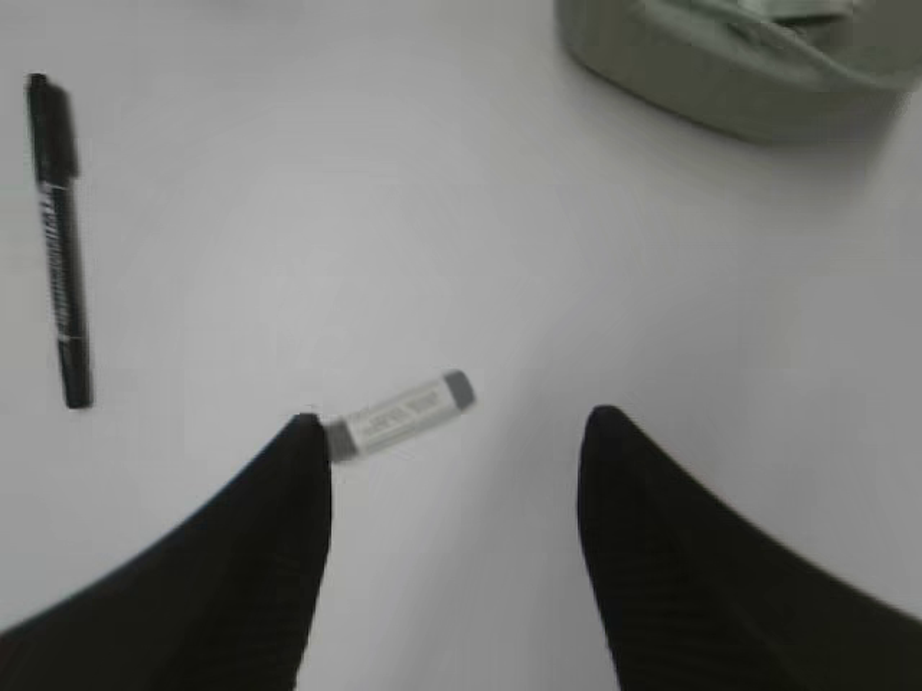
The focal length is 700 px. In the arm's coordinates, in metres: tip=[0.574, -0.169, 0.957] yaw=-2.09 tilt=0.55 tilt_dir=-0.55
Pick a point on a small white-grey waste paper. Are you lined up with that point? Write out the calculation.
Small white-grey waste paper: at (369, 431)
Going straight down, the gripper lands at: (441, 431)
Gap right in the picture ≈ -0.029 m
Gap up in the picture ≈ 0.001 m
Picture right, in the arm's axes = (cos(yaw), sin(yaw)) = (cos(-2.09), sin(-2.09)) = (-0.496, -0.868)
Picture up, in the arm's axes = (-sin(yaw), cos(yaw)) = (0.868, -0.496)
Move = gap right × picture right + gap up × picture up = -0.029 × (-0.496, -0.868) + 0.001 × (0.868, -0.496) = (0.015, 0.025) m
Target = tip + move = (0.574, -0.169) + (0.015, 0.025) = (0.589, -0.144) m
Distance to move = √(0.015² + 0.025²) = 0.029 m
Lined up (within 0.02 m)? 0.029 ≥ 0.02, so no
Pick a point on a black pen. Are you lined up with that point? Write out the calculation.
Black pen: at (52, 136)
Going straight down, the gripper lands at: (441, 431)
Gap right in the picture ≈ -0.159 m
Gap up in the picture ≈ 0.121 m
Picture right, in the arm's axes = (cos(yaw), sin(yaw)) = (cos(-2.09), sin(-2.09)) = (-0.496, -0.868)
Picture up, in the arm's axes = (-sin(yaw), cos(yaw)) = (0.868, -0.496)
Move = gap right × picture right + gap up × picture up = -0.159 × (-0.496, -0.868) + 0.121 × (0.868, -0.496) = (0.184, 0.078) m
Target = tip + move = (0.574, -0.169) + (0.184, 0.078) = (0.758, -0.091) m
Distance to move = √(0.184² + 0.078²) = 0.200 m
Lined up (within 0.02 m)? 0.200 ≥ 0.02, so no
